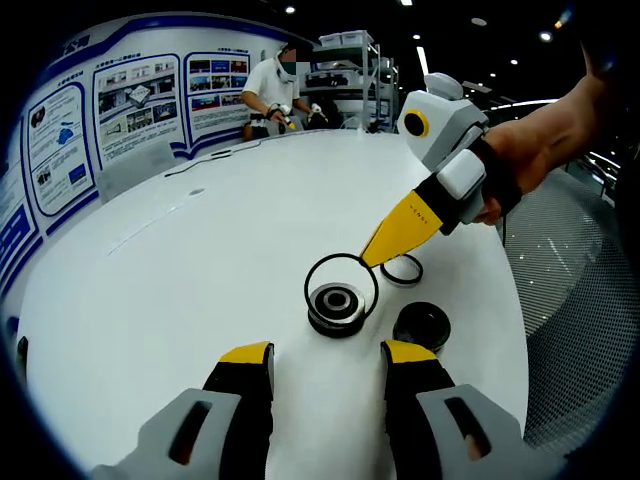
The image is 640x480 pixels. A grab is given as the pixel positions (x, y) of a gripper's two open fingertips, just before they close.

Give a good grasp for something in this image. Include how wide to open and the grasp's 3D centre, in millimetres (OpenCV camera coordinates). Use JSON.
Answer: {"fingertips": [[332, 271], [389, 272]], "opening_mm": 38, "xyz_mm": [24, 17, 135]}

